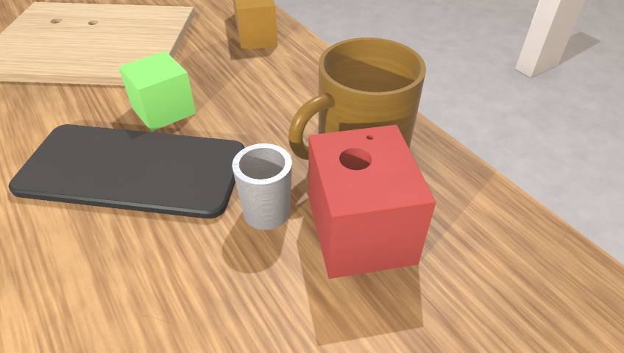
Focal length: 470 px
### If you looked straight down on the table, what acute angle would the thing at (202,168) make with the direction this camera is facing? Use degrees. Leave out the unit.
82

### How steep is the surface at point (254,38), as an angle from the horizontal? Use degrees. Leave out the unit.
90

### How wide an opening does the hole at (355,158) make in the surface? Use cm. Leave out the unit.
1.9

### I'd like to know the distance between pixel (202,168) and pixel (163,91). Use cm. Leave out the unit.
7.7

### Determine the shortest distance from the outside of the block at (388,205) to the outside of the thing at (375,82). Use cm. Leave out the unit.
1.4

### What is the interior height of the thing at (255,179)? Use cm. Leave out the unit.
4.1

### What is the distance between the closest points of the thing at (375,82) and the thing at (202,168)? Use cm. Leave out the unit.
4.7

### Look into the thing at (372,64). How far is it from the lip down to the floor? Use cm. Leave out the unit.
7.0

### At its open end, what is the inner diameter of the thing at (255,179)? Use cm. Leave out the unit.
2.9

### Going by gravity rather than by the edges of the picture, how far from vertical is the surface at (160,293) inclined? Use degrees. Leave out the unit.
90

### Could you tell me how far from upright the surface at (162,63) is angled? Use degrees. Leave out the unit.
90

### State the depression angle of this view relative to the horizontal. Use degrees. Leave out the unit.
45

